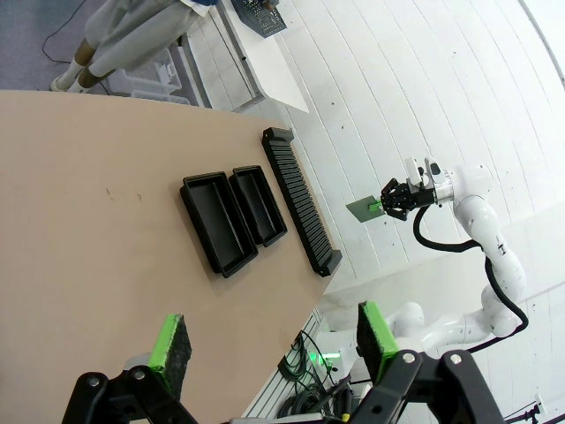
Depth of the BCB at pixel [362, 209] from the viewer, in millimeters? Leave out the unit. 843
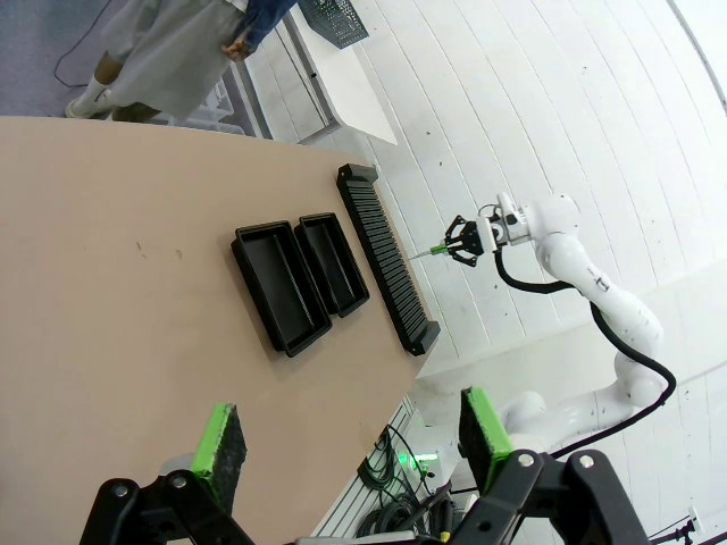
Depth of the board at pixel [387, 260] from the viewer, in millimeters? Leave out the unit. 1003
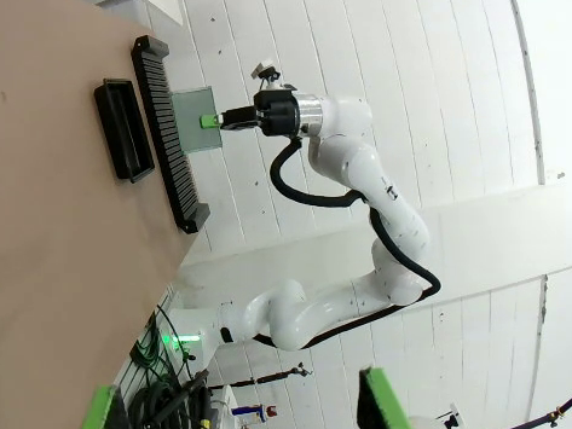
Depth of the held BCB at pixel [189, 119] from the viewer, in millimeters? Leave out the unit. 801
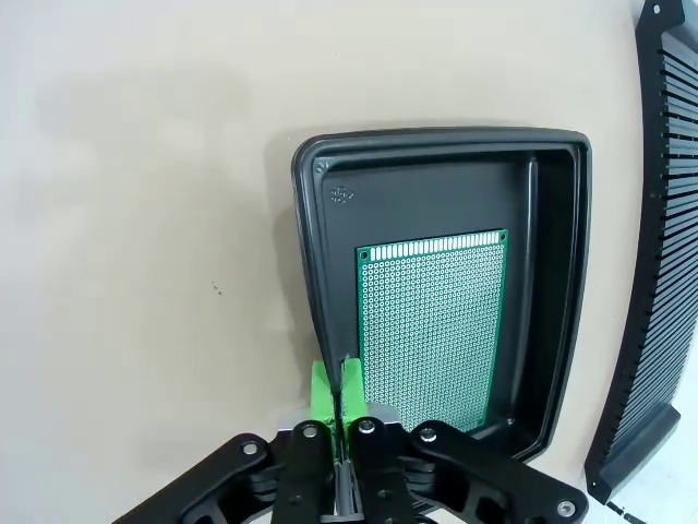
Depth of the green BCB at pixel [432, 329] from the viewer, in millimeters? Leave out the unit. 171
